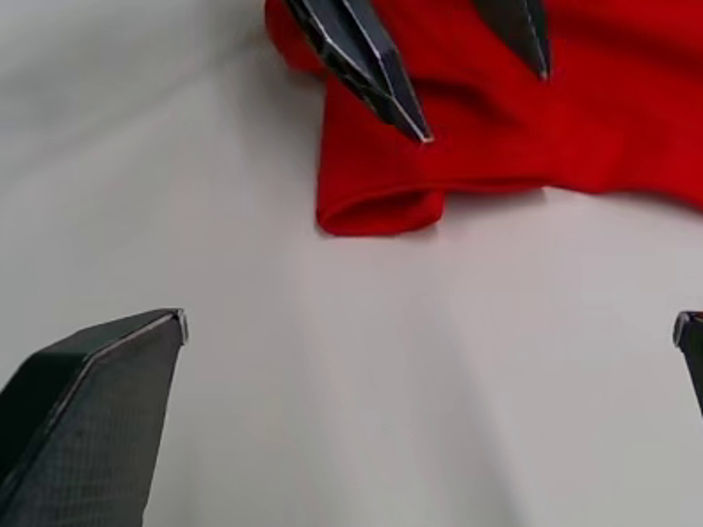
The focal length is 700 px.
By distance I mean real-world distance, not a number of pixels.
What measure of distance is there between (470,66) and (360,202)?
0.081 m

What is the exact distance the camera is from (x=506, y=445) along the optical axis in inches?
6.81

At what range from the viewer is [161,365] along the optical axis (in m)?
0.095

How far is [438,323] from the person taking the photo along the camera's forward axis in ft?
0.661

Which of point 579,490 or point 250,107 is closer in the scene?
point 579,490

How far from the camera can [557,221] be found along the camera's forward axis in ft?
0.701

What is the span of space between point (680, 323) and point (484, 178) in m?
0.136

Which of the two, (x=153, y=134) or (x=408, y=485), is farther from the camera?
(x=153, y=134)

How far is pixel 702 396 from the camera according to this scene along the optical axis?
0.306ft

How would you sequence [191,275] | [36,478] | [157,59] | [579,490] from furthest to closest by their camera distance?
[157,59], [191,275], [579,490], [36,478]

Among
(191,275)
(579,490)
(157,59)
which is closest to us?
(579,490)

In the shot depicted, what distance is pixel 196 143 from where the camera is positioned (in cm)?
26.9

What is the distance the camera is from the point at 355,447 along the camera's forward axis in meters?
0.181

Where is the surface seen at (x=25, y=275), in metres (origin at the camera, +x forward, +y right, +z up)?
(0.242, -0.110, -0.004)

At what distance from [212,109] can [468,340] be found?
0.148m

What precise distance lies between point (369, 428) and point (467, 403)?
0.027 meters

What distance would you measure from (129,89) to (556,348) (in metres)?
0.214

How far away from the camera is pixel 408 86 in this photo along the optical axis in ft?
0.667

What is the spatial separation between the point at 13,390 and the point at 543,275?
15.9 centimetres

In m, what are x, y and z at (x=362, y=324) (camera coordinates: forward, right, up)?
(0.205, 0.003, -0.018)

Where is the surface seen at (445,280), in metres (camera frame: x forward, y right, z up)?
(0.209, 0.029, -0.005)

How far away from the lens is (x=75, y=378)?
0.235 feet

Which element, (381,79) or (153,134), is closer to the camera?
(381,79)
